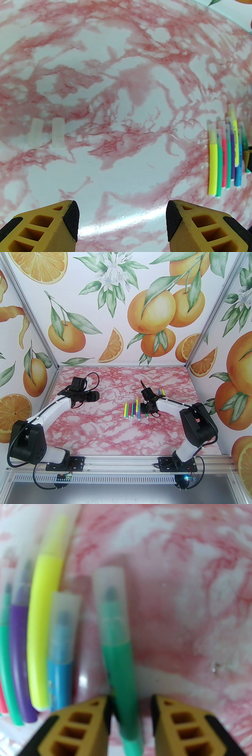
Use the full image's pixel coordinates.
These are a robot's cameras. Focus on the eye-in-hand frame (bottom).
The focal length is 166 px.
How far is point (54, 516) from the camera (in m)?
0.08
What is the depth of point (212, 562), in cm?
7.8
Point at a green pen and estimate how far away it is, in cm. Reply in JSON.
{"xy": [118, 661], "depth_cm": 7.7}
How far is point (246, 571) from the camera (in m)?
0.08
